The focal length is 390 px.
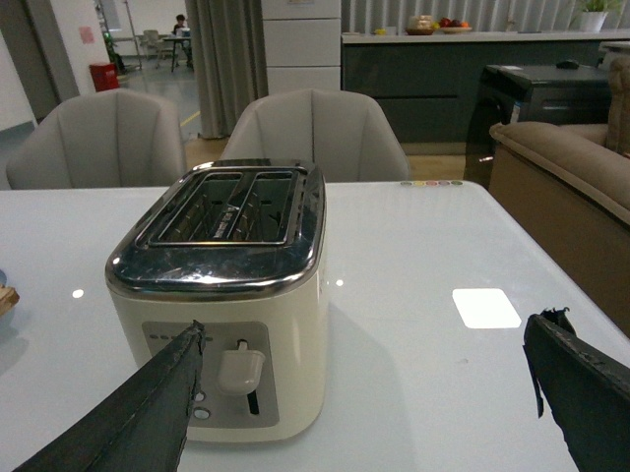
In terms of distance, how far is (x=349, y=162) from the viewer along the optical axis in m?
1.017

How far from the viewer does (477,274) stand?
0.566 metres

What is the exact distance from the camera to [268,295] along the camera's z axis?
24.6 centimetres

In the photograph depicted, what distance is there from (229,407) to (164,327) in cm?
8.3

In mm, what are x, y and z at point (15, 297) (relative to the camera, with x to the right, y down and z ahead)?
(-357, 67, 458)

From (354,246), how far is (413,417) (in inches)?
12.39

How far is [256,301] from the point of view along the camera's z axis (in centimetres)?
24.5

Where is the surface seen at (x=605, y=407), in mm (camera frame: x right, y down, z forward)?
(55, 32, 74)

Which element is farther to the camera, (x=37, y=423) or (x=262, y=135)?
(x=262, y=135)

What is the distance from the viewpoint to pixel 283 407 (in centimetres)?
29.8

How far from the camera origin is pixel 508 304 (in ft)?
1.673

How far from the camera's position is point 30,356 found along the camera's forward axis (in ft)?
1.464

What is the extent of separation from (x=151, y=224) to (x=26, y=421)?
0.830 feet

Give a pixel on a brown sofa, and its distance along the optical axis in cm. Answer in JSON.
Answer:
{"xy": [576, 172], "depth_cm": 117.3}

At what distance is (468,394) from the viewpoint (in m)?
0.393

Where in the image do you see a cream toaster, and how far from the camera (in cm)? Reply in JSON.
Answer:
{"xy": [221, 295], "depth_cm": 24.2}

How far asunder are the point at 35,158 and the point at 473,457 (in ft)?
3.869

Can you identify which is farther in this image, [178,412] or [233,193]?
[233,193]

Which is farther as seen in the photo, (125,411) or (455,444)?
(455,444)
